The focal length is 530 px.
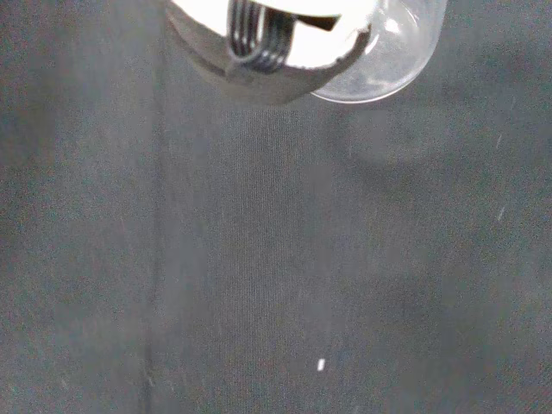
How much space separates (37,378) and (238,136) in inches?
3.82

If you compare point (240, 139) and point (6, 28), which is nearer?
point (240, 139)

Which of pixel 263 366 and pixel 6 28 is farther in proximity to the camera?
pixel 6 28

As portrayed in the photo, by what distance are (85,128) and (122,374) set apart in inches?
3.45

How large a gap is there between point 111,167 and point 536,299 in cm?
14.1

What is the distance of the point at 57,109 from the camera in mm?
193

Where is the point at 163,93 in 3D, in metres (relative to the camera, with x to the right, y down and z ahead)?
(-0.042, -0.042, 0.193)

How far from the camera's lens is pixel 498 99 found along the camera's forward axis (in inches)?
7.18

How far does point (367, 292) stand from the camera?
15.8 cm

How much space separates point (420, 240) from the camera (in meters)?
0.163

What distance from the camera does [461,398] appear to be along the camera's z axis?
0.144m

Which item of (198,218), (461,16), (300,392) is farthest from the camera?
(461,16)

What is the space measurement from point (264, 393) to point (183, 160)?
81mm

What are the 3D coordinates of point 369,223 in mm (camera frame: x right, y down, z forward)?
(29, 5, 166)

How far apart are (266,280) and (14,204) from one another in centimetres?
8.9

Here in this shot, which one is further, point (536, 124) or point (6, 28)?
point (6, 28)

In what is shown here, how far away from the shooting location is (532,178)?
0.170m

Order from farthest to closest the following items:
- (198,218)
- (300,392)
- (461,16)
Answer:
(461,16) > (198,218) > (300,392)

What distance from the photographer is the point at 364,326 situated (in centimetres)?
15.4

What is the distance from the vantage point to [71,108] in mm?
193

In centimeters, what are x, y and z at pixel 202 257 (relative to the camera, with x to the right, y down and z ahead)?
(-2.4, 1.6, 16.6)

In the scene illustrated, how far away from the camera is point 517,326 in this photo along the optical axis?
0.496 feet

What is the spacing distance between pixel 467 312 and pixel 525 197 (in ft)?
0.141
